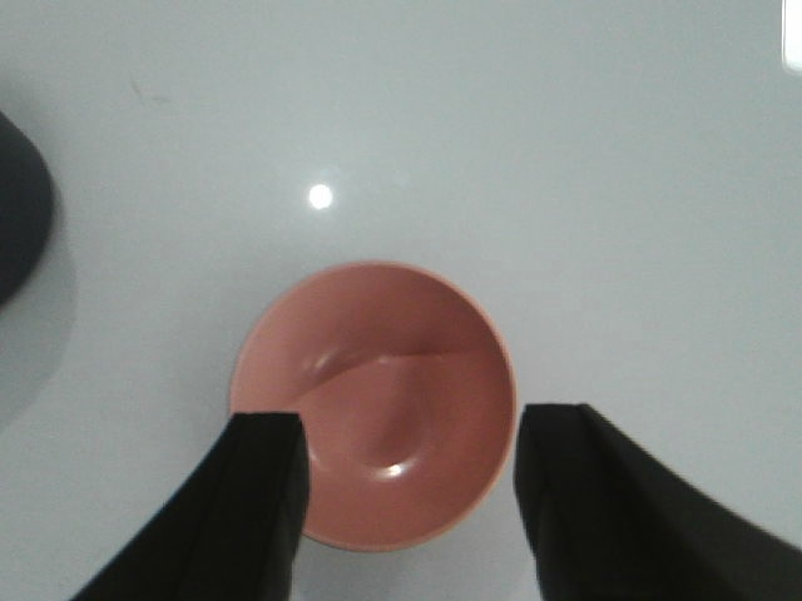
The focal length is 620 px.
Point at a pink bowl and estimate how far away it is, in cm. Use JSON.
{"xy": [391, 366], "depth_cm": 34.1}
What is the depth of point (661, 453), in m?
0.33
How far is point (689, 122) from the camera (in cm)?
41.3
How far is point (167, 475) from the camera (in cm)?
33.5
